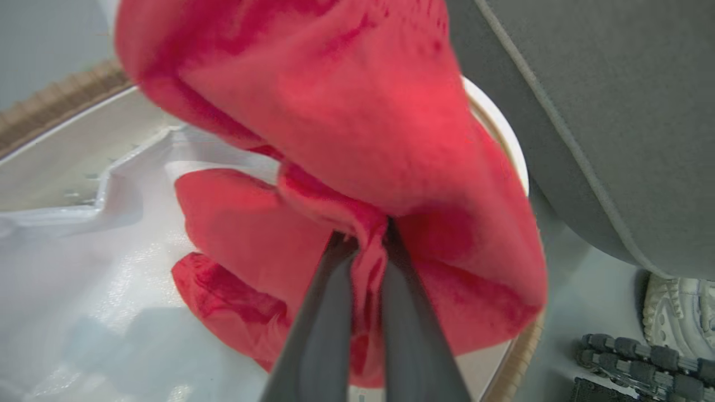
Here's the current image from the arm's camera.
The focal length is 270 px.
In this picture, how far from the camera is the spot at (185, 384)?
1: 355 millimetres
2: 178 millimetres
Answer: 2: 178 millimetres
Which sits closer to the camera, the spot at (636, 376) or the spot at (628, 182), in this frame?
1: the spot at (636, 376)
2: the spot at (628, 182)
Answer: 2: the spot at (628, 182)
how far the spot at (628, 182) from the spot at (495, 48)
1: 170 millimetres
2: 90 millimetres
Answer: 1: 170 millimetres
What's the depth to the spot at (638, 130)?
1: 204 millimetres
2: 137 millimetres
Answer: 1: 204 millimetres
So is the spot at (495, 48) further from the camera than 600 millimetres, would you say?
1: No
2: Yes
Answer: 1: No
distance camera the spot at (594, 143)
1: 234 millimetres
2: 58 millimetres
3: 117 millimetres
Answer: 1: 234 millimetres
Depth to the spot at (65, 32), please.
1: 236 millimetres
2: 457 millimetres
3: 63 millimetres
4: 121 millimetres
Answer: 1: 236 millimetres
